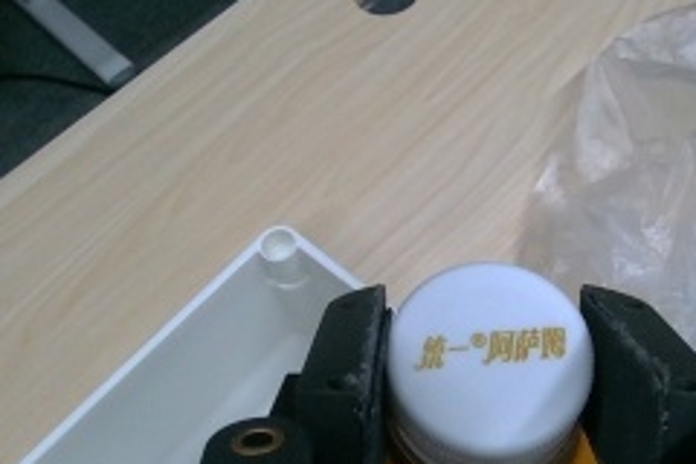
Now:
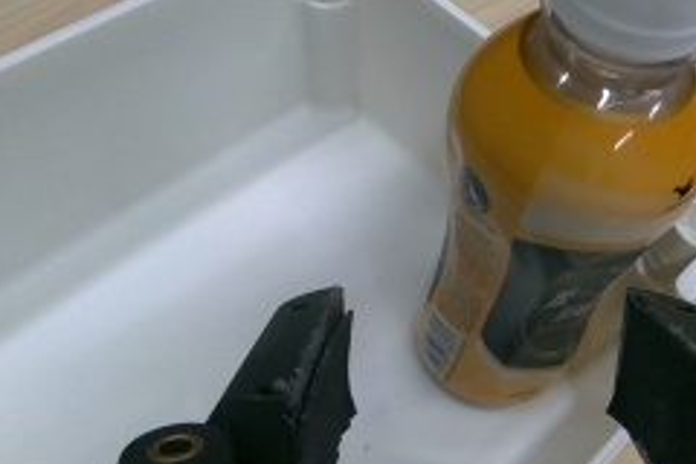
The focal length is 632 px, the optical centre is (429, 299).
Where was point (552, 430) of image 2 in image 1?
out of view
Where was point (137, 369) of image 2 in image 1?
out of view
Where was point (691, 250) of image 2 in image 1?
out of view
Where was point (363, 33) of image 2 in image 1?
[325, 296]
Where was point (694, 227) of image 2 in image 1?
out of view
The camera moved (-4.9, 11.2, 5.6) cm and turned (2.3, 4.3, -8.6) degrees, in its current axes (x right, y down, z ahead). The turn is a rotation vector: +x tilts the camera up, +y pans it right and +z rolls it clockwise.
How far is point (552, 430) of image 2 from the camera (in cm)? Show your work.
In image 1: out of view, so can't triangulate
Depth: about 23.3 cm
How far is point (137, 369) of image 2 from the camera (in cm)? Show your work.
In image 1: out of view, so can't triangulate
Depth: about 23.2 cm
